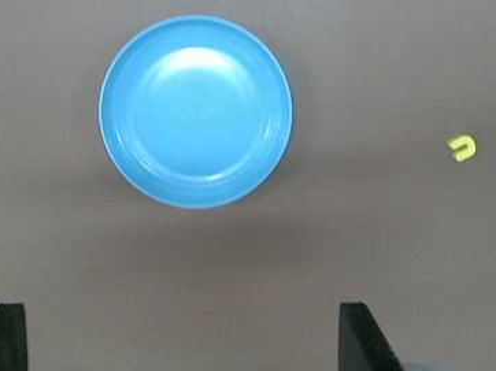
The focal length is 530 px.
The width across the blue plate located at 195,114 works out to 19.9 centimeters.
